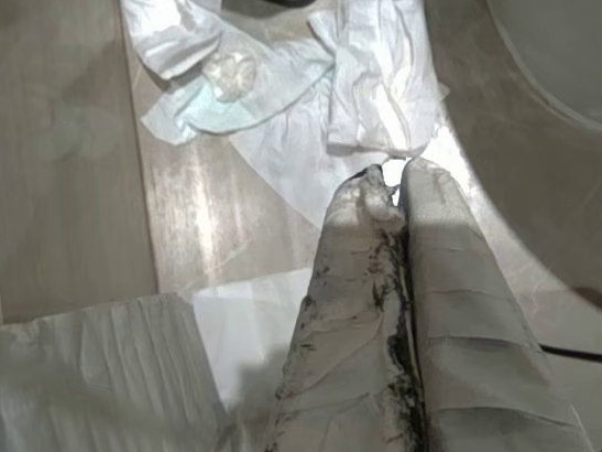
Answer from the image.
Prompt: How far away from the viewer does the point at column 207, row 255 sit, in cm?
Response: 70.0cm or so.

Prompt: In terms of depth, which comes first from the camera: the point at column 564, row 218 or the point at column 77, row 178?
Response: That's the point at column 77, row 178.

Prompt: Need depth of the point at column 466, row 142 from the camera. [cm]
Response: About 68.0cm.

Prompt: What's the z-distance of the point at column 260, row 223 from the camera, in cm?
Response: I'd say 69.7cm.

